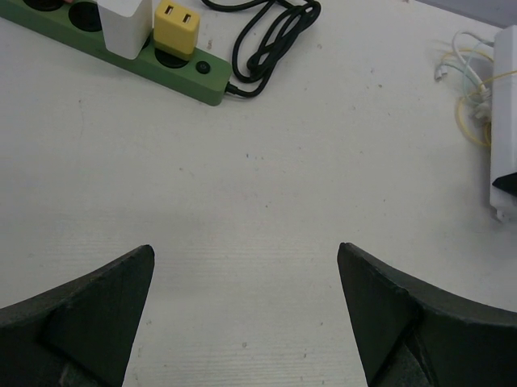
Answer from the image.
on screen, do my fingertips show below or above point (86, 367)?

above

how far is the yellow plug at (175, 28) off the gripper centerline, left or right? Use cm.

left 7.7

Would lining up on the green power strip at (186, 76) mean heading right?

nope

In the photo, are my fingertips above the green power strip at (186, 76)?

nope

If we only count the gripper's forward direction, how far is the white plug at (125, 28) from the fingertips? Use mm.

229

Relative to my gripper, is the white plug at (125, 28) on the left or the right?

left

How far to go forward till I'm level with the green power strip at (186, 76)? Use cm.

24.4

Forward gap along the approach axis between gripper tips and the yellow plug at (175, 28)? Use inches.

9.7

